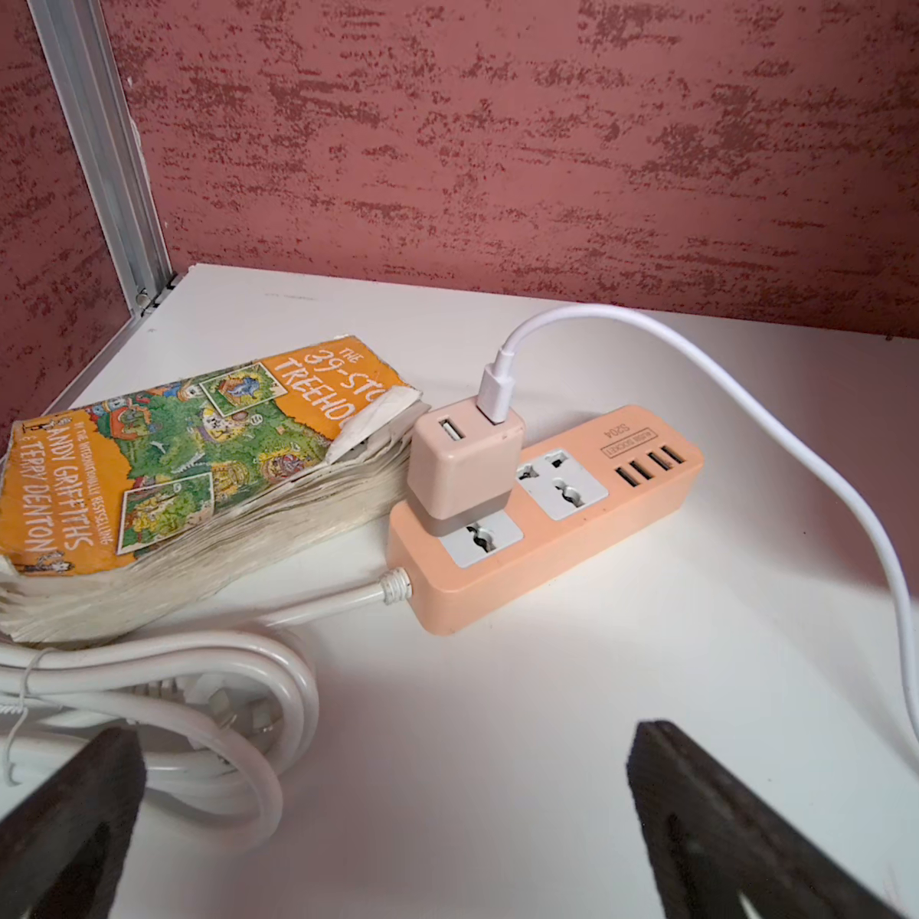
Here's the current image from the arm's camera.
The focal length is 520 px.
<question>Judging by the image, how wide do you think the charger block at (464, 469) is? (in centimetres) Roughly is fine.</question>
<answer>Something like 5 cm.</answer>
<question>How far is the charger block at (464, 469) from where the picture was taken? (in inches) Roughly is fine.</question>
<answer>Approximately 8 in.</answer>
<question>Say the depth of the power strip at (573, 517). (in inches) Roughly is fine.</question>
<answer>Maybe 9 in.</answer>
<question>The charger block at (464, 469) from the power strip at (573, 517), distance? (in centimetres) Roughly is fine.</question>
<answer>Somewhere around 7 cm.</answer>
